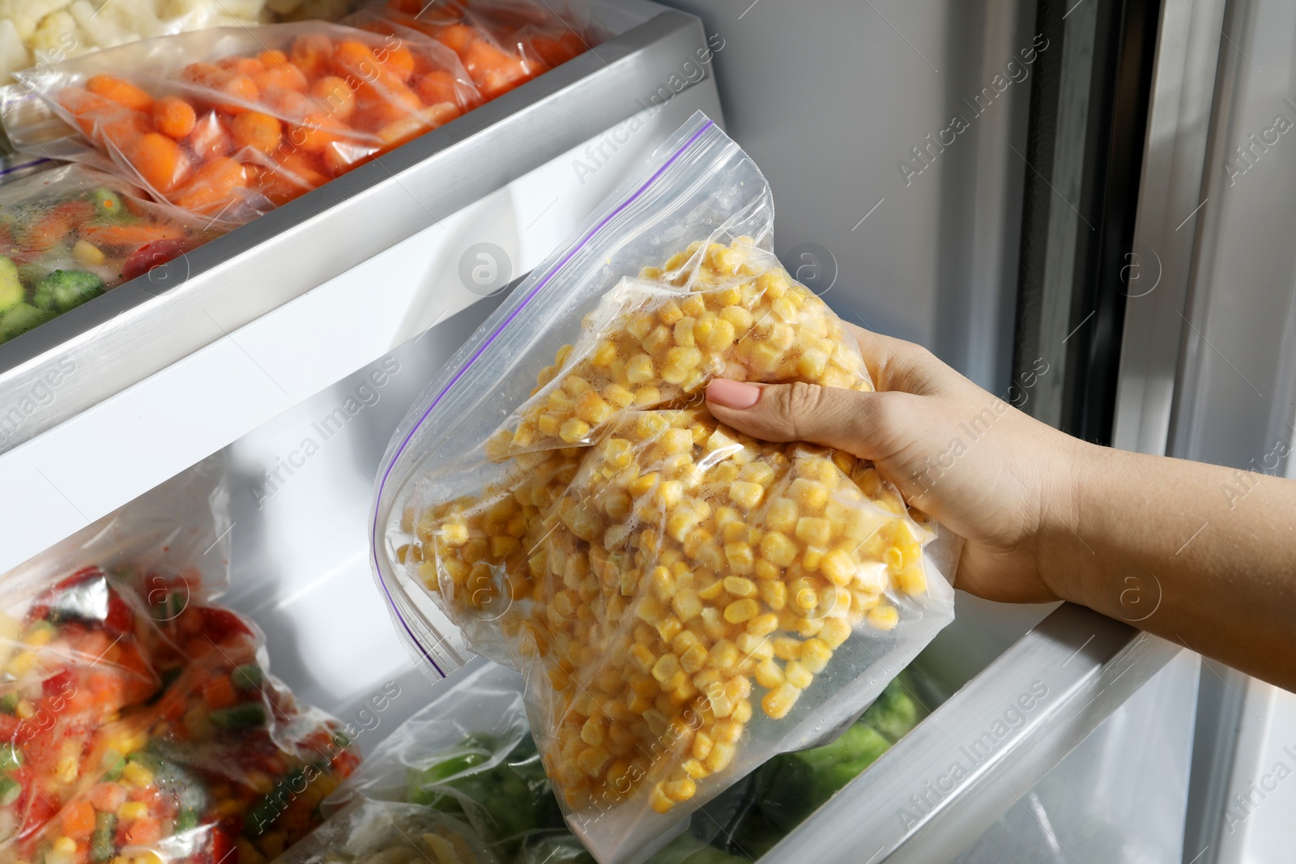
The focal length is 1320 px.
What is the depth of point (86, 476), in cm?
52.5
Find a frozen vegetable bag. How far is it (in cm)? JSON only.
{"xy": [245, 110], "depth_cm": 61.1}
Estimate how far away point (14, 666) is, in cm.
58.8
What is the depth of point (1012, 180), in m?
0.602
